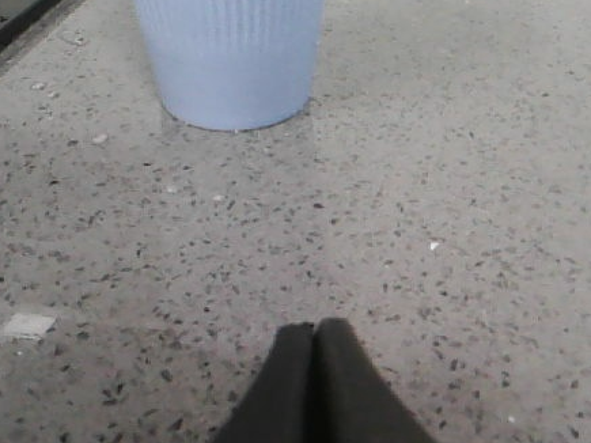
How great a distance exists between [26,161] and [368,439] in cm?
17.7

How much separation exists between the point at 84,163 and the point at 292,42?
0.256 feet

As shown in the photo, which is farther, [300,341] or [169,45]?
[169,45]

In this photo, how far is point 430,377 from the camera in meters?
0.155

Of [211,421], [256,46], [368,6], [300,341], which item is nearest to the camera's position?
[300,341]

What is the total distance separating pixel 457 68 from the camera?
273mm

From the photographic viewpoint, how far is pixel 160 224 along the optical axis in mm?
196

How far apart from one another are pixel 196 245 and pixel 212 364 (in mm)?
42

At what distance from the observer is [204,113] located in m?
0.228

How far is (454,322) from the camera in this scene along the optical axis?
168 millimetres

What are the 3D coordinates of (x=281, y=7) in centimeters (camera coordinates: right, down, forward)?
(-0.4, -6.3, 19.2)

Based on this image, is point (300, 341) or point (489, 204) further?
point (489, 204)

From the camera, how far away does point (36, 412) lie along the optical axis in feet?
0.486

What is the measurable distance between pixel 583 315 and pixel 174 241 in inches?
4.38

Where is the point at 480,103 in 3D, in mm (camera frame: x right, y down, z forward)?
(71, -45, 250)

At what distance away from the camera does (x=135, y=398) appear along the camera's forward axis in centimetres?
15.1

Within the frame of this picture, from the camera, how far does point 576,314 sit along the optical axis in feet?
0.559

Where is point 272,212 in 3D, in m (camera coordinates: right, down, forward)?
(-0.007, -0.003, 0.200)

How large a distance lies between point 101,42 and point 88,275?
145mm

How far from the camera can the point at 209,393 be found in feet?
0.498

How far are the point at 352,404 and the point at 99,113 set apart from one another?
18.6 centimetres

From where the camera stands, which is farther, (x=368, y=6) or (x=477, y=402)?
(x=368, y=6)

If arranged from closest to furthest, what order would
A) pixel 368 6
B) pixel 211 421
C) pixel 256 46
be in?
pixel 211 421 < pixel 256 46 < pixel 368 6
